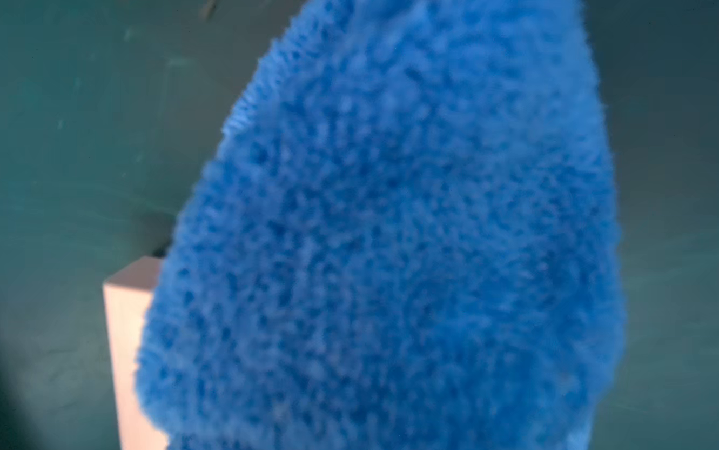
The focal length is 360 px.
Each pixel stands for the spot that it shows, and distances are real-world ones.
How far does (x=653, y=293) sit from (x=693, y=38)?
6.7cm

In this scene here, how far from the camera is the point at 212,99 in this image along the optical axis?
11.6 cm

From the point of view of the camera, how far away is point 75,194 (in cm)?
12.7

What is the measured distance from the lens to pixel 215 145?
119 millimetres

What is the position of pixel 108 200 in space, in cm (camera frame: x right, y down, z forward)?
(-8.8, -0.7, 12.6)

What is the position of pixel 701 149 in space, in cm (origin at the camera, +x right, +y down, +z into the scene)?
(9.6, -1.9, 10.7)

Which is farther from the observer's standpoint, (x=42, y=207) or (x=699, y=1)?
(x=42, y=207)

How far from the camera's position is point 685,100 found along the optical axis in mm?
105

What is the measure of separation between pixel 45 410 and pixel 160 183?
0.11 meters

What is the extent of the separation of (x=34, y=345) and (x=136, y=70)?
11.3cm

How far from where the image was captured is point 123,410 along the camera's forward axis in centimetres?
11.7

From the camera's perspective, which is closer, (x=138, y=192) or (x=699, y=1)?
(x=699, y=1)

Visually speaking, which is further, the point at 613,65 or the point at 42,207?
the point at 42,207

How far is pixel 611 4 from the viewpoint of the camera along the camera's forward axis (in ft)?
0.34

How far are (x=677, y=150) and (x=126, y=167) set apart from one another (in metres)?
0.17

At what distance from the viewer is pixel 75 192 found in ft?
0.41

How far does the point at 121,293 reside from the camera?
0.350 ft

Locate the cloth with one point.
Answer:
(385, 247)
